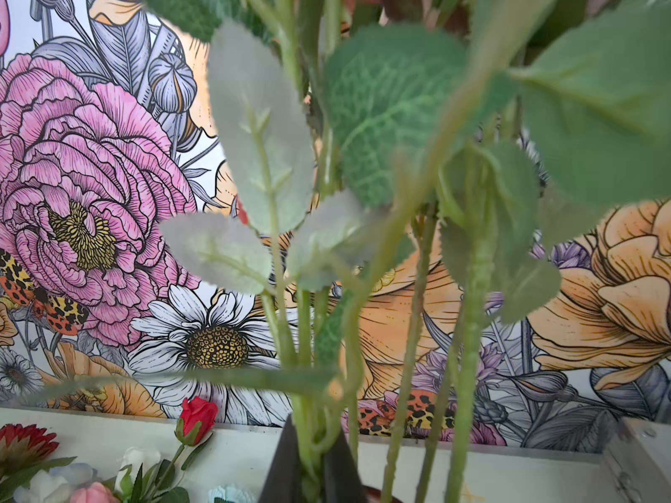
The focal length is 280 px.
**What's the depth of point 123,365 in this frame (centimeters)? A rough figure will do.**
Somewhere near 43 cm.

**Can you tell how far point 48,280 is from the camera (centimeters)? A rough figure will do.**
About 38 cm.

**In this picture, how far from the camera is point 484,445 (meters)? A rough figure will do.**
0.40 m.

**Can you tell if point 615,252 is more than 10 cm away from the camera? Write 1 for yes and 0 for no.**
1

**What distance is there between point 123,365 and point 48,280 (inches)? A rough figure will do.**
7 in or so.

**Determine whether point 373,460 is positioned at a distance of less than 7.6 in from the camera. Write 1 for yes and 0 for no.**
0

